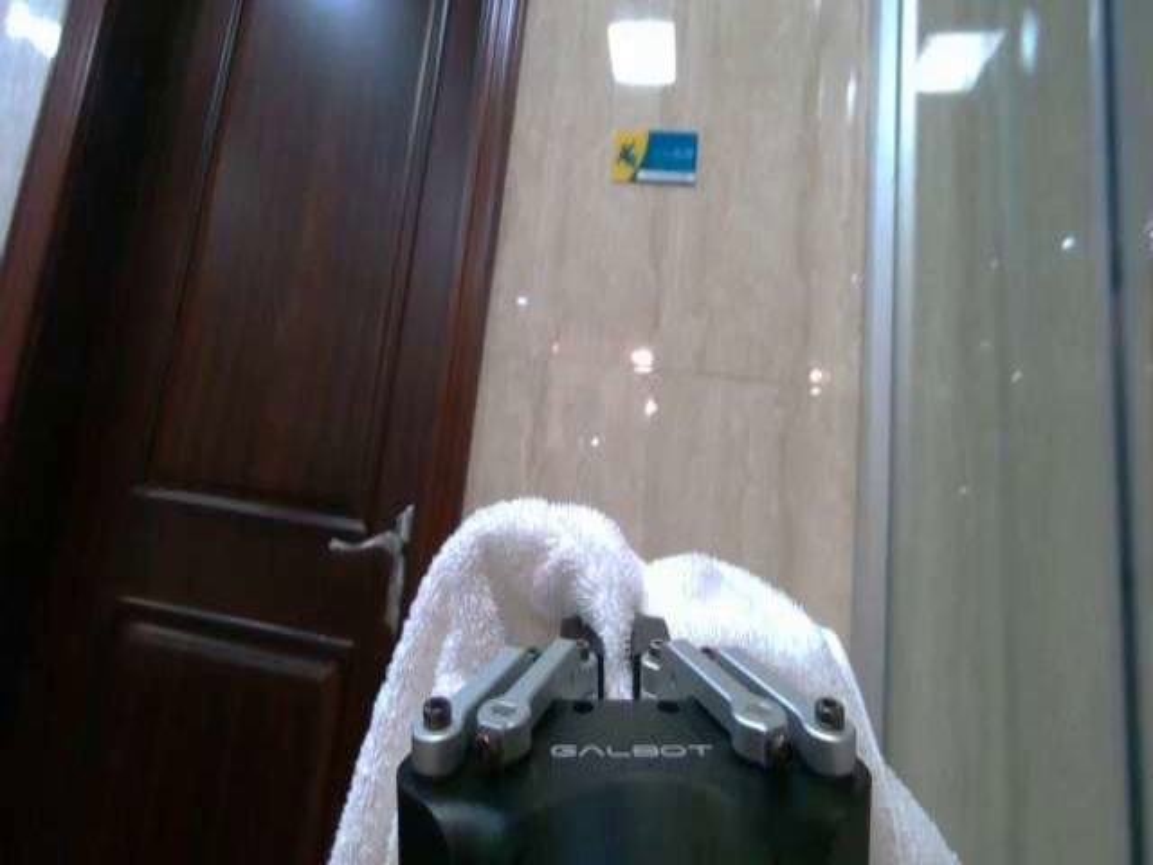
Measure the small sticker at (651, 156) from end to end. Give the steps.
Actual size ≈ 11.5 cm
Endpoints: (615, 156), (696, 158)
Apparent size = √((696 - 615)² + (158 - 156)²) = 81 px
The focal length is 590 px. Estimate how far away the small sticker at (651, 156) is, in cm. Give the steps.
Depth = focal length × actual size / apparent size = 590 × 11.5 / 81 = 83.8 cm
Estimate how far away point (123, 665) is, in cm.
92.6
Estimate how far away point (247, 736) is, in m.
0.880
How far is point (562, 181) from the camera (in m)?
0.852
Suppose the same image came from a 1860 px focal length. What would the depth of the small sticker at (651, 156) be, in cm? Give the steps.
Depth = focal length × actual size / apparent size = 1860 × 11.5 / 81 = 264.1 cm
